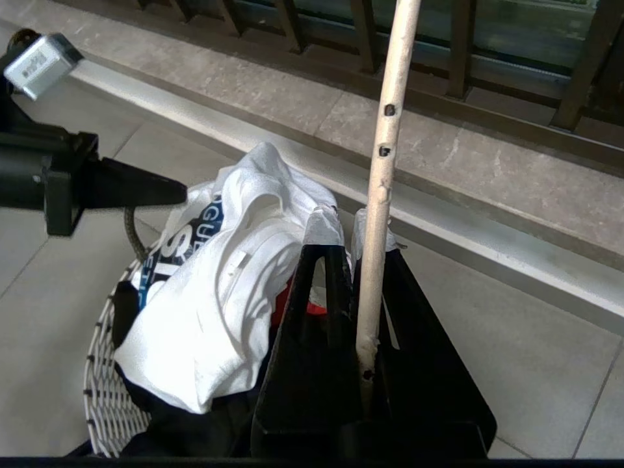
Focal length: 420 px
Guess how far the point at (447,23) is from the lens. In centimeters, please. 51.9
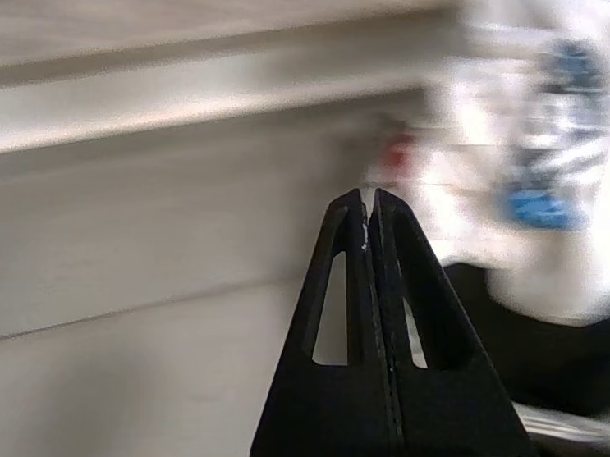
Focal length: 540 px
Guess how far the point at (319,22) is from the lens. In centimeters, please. 62.7
